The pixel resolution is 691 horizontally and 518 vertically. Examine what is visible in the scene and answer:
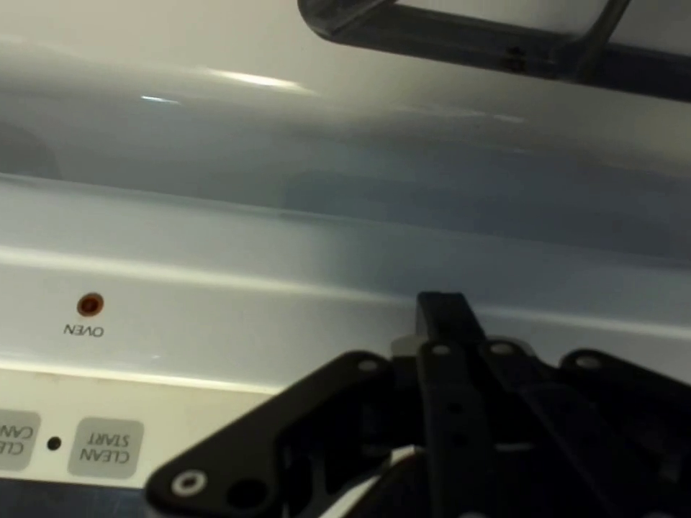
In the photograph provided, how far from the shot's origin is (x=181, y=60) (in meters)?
0.27

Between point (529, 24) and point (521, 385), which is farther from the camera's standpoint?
point (529, 24)

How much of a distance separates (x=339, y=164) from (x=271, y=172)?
1.51 inches

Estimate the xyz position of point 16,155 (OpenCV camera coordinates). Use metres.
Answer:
(-0.188, -0.059, 0.304)

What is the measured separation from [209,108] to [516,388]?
8.98 inches

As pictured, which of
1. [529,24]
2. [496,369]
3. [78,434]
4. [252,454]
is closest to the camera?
[252,454]

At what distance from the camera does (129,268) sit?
0.17m

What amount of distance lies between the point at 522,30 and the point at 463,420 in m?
0.23

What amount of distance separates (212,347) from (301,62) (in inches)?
6.28

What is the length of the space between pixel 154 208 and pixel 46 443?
7.9cm

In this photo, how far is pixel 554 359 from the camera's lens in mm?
179

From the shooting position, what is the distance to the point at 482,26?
0.837ft

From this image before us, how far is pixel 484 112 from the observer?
27.8 centimetres

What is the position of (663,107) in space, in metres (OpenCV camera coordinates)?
(0.165, -0.079, 0.273)

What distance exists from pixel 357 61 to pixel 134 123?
0.12 metres

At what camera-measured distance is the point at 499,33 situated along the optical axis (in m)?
0.26

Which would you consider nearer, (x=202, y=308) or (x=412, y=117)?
(x=202, y=308)

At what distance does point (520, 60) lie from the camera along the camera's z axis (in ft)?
0.84

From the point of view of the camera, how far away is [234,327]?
0.555ft

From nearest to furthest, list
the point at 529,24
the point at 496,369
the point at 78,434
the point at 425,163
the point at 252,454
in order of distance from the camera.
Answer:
1. the point at 252,454
2. the point at 496,369
3. the point at 78,434
4. the point at 529,24
5. the point at 425,163

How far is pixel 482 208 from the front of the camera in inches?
12.15

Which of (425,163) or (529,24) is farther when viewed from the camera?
(425,163)

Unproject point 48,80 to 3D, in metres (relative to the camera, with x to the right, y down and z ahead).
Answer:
(-0.154, -0.092, 0.275)
